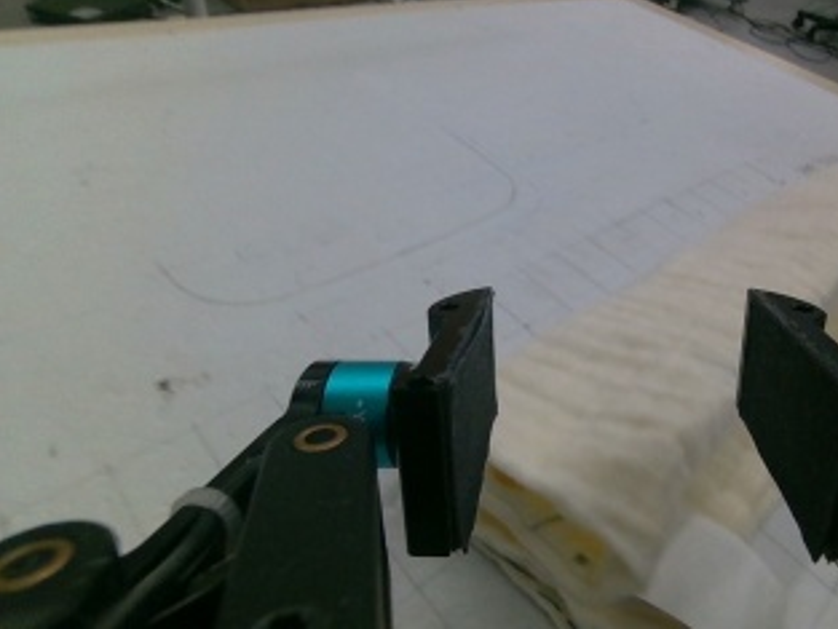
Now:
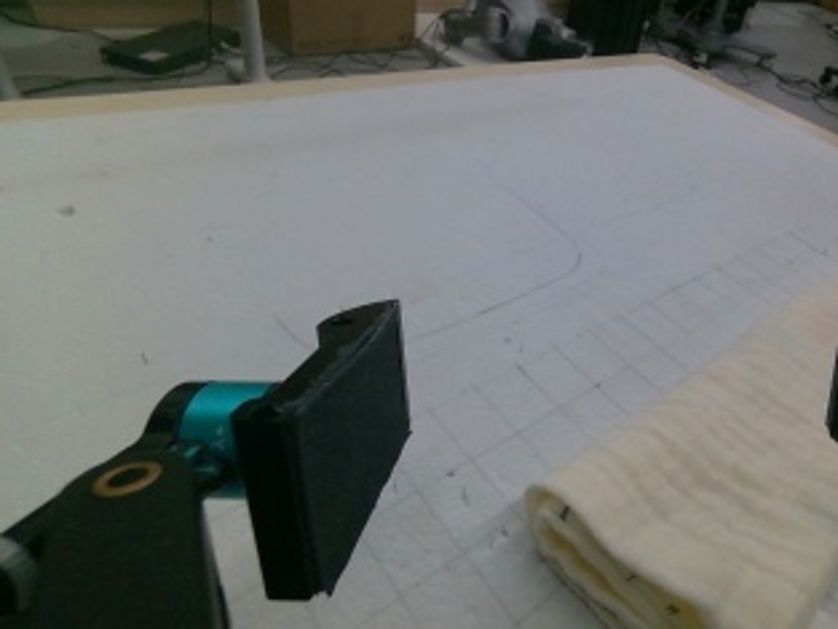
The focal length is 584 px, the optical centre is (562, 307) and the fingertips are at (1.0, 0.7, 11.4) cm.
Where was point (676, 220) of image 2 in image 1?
[623, 153]
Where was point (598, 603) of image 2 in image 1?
[504, 558]
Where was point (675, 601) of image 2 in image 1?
[586, 546]
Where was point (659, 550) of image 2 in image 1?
[570, 492]
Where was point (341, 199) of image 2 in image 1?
[247, 138]
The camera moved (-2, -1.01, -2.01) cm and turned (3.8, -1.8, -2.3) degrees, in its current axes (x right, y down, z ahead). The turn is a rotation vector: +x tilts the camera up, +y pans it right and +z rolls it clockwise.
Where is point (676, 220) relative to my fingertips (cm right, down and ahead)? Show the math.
Match in image 1: (623, 153)
Lens distortion: small
Without the rotation = (623, 153) rotated by (-3.8, 1.8, 2.3) degrees = (646, 196)
Disparity in x = 646 - 676 = -30 px
Pixels from centre = 646 - 562 = 84 px
Depth = (focal length * move right - pixels from centre * move ahead) / disparity = (584 * (-2) - 84 * (-2.01)) / (-30) = (-1168 - (-168.84)) / (-30) = -999.16 / (-30) = 33.3 cm
Right of the camera = (x - centre x) * depth / focal length = (676 - 562) * 33.3 / 584 = 6.5 cm
Down from the camera = (y - centre y) * depth / focal length = (220 - 307) * 33.3 / 584 = -5.0 cm
Offset = (right, down, depth) - fingertips = (6.5, -5.0, 33.3) - (1.0, 0.7, 11.4) = (5.5, -5.7, 21.9) cm
Would closing now pinch that exact spot? no
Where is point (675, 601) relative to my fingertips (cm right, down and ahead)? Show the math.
Match in image 1: (586, 546)
Lens distortion: small
Without the rotation = (586, 546) rotated by (-3.8, 1.8, 2.3) degrees = (595, 594)
Disparity in x = 595 - 675 = -80 px
Pixels from centre = 595 - 562 = 33 px
Depth = (focal length * move right - pixels from centre * move ahead) / disparity = (584 * (-2) - 33 * (-2.01)) / (-80) = (-1168 - (-66.33)) / (-80) = -1101.67 / (-80) = 13.8 cm
Right of the camera = (x - centre x) * depth / focal length = (675 - 562) * 13.8 / 584 = 2.7 cm
Down from the camera = (y - centre y) * depth / focal length = (601 - 307) * 13.8 / 584 = 6.9 cm
Offset = (right, down, depth) - fingertips = (2.7, 6.9, 13.8) - (1.0, 0.7, 11.4) = (1.7, 6.2, 2.4) cm
Would closing now pinch that exact spot? no
